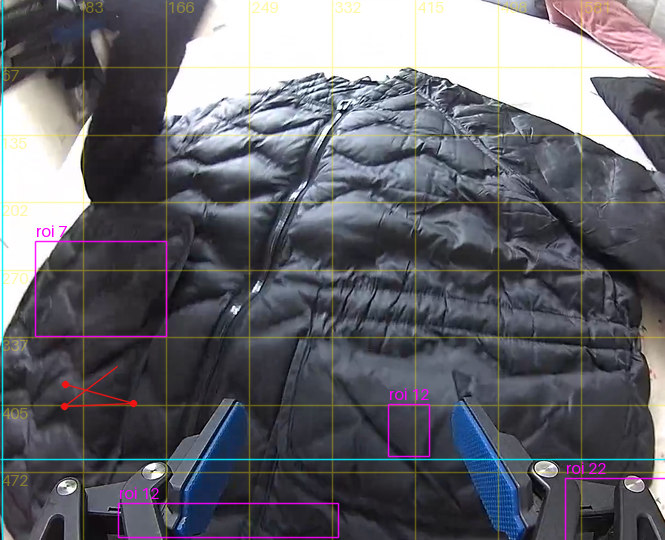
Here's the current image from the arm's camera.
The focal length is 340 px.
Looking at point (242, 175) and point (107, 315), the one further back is point (242, 175).
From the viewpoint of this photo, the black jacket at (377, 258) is 22.6 centimetres away.
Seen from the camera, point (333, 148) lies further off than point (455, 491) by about 18.5 centimetres.
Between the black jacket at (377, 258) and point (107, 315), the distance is 20.8 centimetres.
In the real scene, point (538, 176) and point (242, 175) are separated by 26.9 centimetres, point to point.
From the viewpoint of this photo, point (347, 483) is 14.0 centimetres away.
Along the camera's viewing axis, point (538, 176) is 25.3 centimetres out.
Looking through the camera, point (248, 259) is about 24.2 centimetres away.
